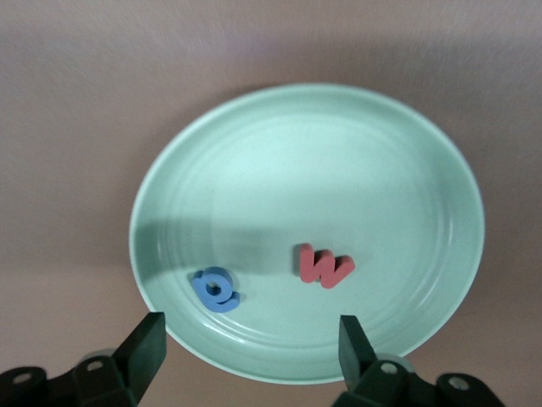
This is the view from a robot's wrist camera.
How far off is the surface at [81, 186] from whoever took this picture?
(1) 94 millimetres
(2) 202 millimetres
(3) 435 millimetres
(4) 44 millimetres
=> (2)
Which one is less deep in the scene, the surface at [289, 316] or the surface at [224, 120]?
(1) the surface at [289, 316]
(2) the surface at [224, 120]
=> (2)
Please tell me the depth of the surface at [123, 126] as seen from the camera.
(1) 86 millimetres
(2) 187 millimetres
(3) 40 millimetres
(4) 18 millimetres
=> (2)
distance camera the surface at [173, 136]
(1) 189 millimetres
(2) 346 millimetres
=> (1)
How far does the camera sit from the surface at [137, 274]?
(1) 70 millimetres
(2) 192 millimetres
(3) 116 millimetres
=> (2)
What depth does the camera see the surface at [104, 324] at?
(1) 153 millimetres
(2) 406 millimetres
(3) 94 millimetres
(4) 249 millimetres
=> (4)
